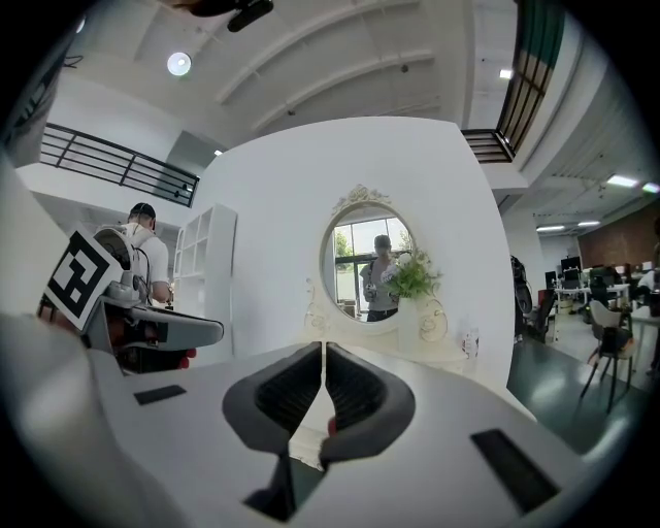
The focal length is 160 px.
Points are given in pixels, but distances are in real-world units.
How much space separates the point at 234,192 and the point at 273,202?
0.709 meters

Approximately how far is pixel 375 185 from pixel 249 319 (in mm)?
1151

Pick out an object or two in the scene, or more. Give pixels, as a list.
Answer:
- mirror [370,262]

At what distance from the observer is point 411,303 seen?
504 mm

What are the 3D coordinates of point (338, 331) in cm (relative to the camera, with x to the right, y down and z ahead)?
(5.0, 30.6, 69.2)

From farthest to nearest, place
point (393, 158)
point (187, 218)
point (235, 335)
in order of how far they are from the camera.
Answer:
point (187, 218), point (235, 335), point (393, 158)

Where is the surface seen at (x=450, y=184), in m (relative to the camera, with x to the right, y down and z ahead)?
(0.564, -0.380, 0.561)

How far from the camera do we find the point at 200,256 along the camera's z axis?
1.165 meters

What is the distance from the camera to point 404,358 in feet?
1.609

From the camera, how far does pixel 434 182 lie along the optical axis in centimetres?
58.9

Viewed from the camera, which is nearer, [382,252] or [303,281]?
[382,252]

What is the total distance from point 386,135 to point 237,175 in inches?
57.75

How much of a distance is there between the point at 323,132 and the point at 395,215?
85.1 centimetres

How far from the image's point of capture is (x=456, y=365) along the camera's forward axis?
383 millimetres

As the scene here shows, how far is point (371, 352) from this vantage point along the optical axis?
0.596 metres

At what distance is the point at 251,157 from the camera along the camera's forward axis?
1327 millimetres

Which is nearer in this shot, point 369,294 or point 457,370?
point 457,370

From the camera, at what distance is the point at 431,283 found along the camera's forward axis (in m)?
0.468
